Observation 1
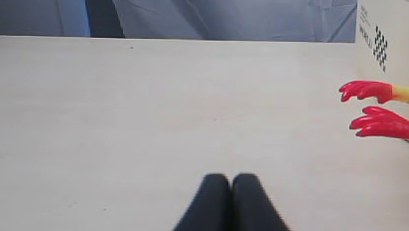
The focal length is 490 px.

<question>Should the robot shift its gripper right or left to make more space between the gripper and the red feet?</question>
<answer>left</answer>
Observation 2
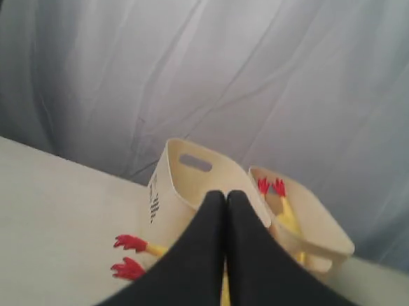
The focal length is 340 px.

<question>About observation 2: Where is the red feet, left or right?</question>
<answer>left</answer>
